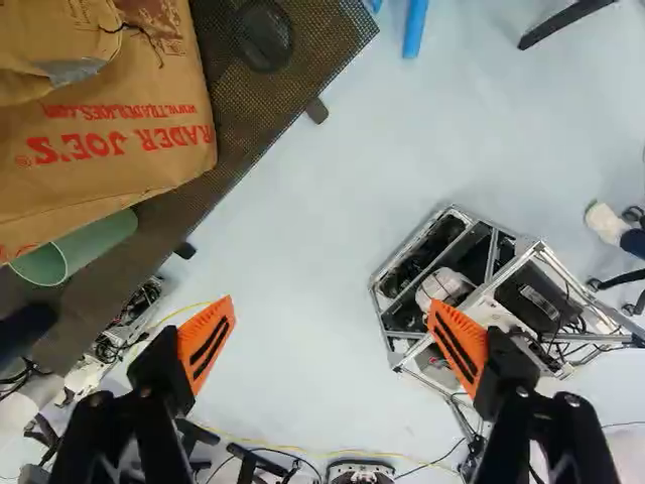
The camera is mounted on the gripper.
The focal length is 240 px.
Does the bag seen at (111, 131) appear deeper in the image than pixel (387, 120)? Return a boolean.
false

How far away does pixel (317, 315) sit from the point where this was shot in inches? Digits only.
52.3

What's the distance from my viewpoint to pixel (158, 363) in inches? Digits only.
4.4

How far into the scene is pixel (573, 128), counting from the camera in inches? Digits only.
38.9

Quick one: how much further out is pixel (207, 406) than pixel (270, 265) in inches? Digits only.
15.2

